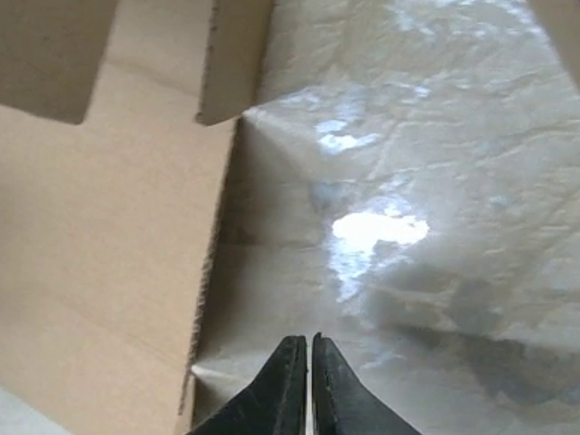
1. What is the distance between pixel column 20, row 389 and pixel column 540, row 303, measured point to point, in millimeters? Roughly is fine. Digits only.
220
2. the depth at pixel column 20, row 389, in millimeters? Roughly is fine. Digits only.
255
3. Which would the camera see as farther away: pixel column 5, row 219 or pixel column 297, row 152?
pixel column 5, row 219
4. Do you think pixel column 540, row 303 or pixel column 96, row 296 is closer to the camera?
pixel column 540, row 303
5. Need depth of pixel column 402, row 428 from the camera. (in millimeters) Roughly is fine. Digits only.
85
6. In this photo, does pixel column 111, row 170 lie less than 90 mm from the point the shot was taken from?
No
